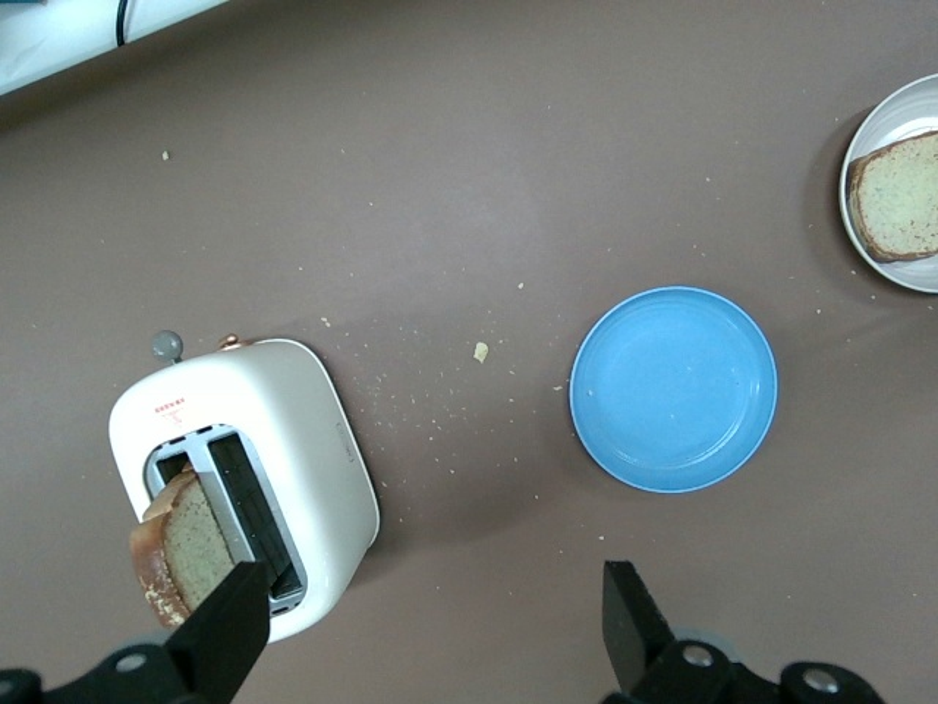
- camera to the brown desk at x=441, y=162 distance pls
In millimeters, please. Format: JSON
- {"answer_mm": 545}
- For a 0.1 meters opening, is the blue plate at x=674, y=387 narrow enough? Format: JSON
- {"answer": false}
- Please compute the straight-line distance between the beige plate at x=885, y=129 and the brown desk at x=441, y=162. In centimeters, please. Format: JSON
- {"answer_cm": 42}
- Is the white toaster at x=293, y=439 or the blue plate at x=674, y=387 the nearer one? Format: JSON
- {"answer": "white toaster"}
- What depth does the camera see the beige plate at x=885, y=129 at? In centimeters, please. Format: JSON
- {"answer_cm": 53}
